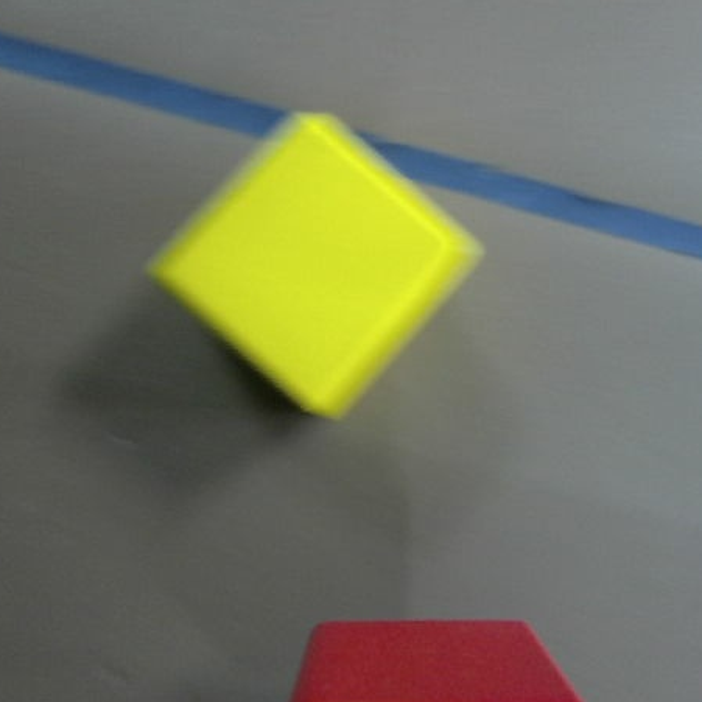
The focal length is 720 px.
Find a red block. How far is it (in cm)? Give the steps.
Pixel: (372, 674)
Edges: (299, 675), (562, 675)
Span in pixels = 562 − 299 = 263 px
True span ≈ 4.9 cm
Distance = focal length × true span / span in pixels = 720 × 4.9 / 263 = 13.4 cm
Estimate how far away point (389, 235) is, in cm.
15.8
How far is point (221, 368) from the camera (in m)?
0.202
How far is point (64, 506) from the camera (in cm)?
19.7
